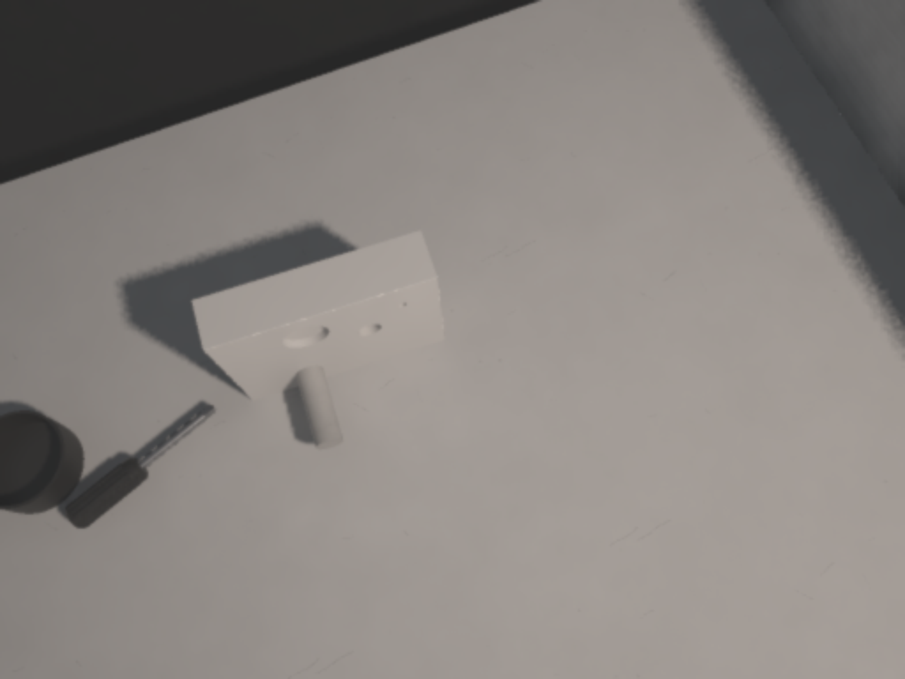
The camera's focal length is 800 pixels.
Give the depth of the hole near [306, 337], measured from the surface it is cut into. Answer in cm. 0.6cm
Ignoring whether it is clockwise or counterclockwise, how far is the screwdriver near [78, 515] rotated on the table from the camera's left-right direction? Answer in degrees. 41°
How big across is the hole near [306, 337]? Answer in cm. 3.4cm
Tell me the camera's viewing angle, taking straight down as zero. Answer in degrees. 20°
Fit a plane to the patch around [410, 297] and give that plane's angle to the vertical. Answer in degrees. 0°
